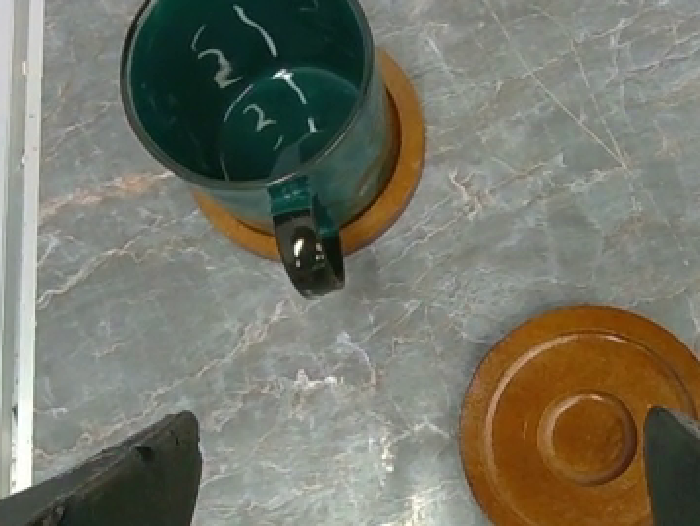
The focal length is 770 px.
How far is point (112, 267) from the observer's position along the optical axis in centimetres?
36.9

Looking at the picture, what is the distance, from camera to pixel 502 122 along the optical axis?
0.35m

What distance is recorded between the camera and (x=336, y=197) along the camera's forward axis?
29.9 centimetres

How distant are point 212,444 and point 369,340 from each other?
0.274ft

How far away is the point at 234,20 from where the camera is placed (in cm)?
31.2

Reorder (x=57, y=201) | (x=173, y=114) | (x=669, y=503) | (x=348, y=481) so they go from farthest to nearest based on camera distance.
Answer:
(x=57, y=201) → (x=348, y=481) → (x=173, y=114) → (x=669, y=503)

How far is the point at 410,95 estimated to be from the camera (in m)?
0.35

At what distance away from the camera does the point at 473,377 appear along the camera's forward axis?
0.33 meters

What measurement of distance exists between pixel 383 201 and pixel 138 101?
11.0 centimetres

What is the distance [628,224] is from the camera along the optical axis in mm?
332

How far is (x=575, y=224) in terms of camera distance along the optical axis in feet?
1.10

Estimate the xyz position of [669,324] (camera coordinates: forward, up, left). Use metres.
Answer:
(0.319, -0.026, -0.138)

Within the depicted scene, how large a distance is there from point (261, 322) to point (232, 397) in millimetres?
36

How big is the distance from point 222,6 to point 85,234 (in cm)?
13.3

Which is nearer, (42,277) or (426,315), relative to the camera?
(426,315)

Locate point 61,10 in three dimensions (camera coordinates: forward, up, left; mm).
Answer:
(402, 122, 140)

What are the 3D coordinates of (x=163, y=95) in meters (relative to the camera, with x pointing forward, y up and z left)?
(0.301, 0.062, 0.069)

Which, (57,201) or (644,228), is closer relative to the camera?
(644,228)

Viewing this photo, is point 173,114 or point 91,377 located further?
point 91,377

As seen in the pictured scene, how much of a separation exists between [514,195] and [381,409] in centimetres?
11.2

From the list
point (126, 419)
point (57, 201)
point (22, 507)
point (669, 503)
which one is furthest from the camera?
point (57, 201)

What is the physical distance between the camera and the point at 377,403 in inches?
13.16

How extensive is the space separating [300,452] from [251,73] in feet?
0.54
